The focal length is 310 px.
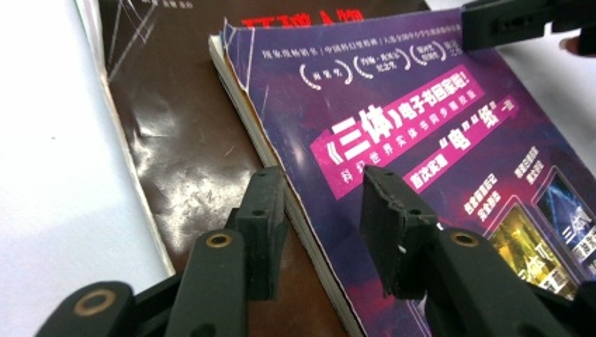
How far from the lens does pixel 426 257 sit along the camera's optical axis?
69 millimetres

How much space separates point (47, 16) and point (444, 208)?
0.598ft

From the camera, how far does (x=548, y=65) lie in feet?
0.815

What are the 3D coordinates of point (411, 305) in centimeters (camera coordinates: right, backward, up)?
(3.6, -9.4, -4.3)

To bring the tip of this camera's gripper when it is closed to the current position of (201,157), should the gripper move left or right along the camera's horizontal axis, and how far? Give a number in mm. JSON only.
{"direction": "left", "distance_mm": 47}

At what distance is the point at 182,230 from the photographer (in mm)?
104

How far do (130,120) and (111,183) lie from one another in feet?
0.077

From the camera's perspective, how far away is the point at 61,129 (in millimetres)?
109

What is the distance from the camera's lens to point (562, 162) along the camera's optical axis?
184mm

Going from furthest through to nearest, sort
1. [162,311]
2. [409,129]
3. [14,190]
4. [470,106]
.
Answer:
[470,106] > [409,129] > [14,190] > [162,311]

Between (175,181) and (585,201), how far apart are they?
22.5 centimetres

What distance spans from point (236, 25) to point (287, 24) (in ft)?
0.089

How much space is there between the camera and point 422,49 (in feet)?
0.571

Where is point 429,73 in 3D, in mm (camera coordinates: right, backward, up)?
(74, -168, 53)

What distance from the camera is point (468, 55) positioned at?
0.189 meters

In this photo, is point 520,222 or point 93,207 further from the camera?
point 520,222

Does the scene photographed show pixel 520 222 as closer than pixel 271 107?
No

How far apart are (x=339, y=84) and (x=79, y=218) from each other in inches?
4.31

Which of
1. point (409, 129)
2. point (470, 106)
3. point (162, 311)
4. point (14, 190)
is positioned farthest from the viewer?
point (470, 106)

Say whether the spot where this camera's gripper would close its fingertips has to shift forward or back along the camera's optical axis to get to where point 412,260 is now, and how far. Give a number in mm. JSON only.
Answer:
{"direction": "back", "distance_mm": 41}

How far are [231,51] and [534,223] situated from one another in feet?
0.544

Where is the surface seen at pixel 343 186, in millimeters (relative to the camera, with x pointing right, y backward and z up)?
(16, -106, -6)

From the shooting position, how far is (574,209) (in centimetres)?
17.1

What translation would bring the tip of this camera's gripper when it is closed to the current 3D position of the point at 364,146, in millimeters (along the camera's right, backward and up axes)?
(16, -9, 15)

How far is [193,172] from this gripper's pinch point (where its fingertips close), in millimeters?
49

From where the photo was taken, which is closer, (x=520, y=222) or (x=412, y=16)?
(x=520, y=222)

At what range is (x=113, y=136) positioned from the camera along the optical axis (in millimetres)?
114
